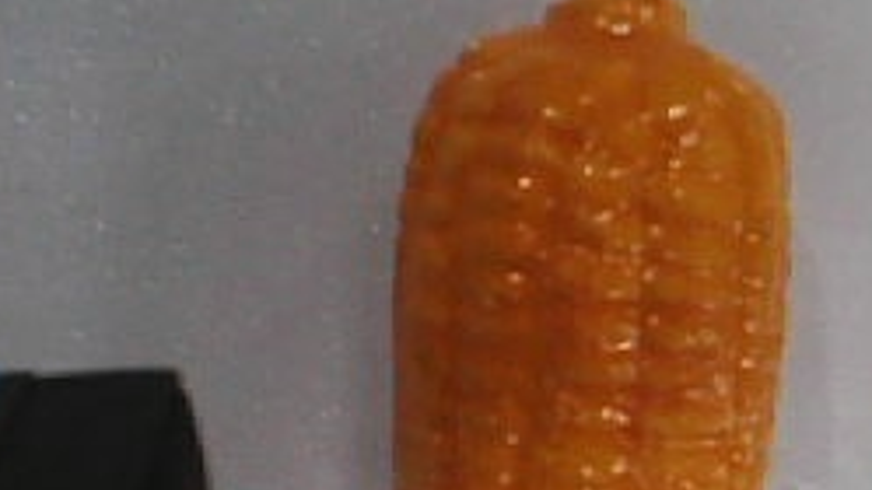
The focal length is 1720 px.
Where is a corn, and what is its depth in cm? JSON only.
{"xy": [593, 271], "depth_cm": 17.6}
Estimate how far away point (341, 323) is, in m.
0.22
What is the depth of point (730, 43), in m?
0.23
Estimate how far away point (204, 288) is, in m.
0.22
